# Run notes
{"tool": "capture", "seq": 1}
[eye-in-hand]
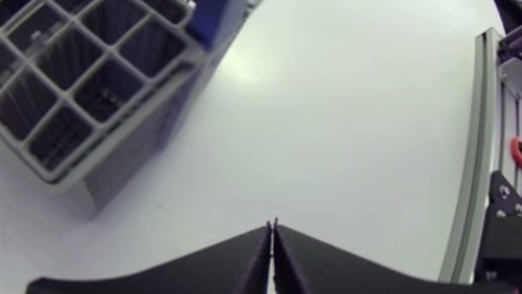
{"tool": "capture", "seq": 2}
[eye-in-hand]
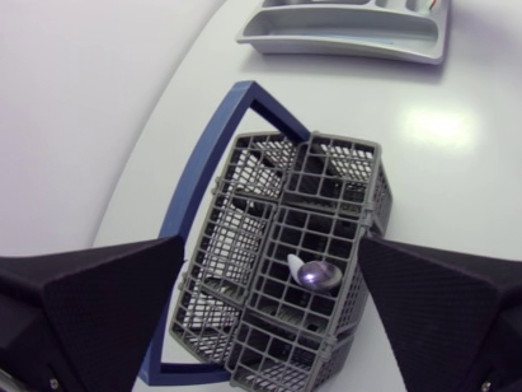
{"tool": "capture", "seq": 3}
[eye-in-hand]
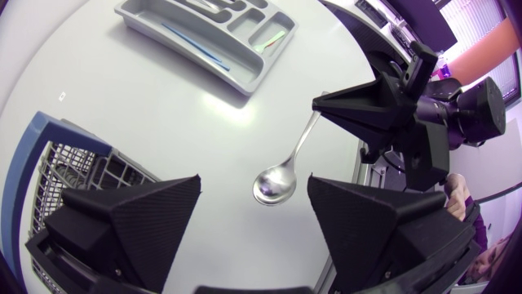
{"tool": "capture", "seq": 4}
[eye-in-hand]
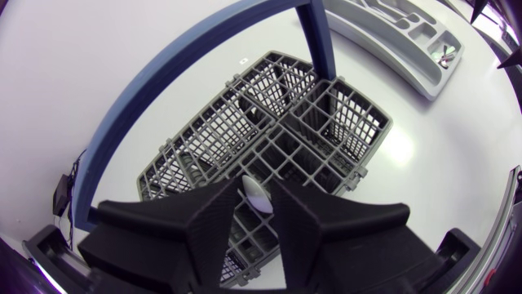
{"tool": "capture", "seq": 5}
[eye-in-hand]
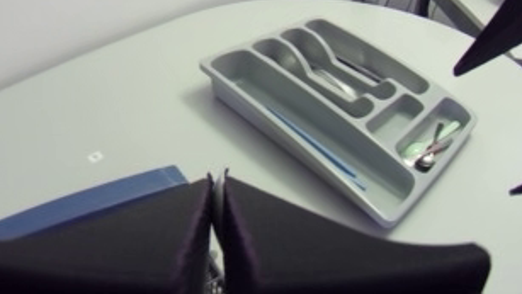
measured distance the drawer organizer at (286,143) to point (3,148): 40.7 cm.
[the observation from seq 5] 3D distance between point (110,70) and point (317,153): 40.3 cm.
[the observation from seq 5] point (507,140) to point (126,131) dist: 61.2 cm.
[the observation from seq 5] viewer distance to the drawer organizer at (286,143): 50.4 cm.
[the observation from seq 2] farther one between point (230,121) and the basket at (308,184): The basket at (308,184).
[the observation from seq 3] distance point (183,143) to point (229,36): 21.2 cm.
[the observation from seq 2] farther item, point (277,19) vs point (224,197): Point (277,19).
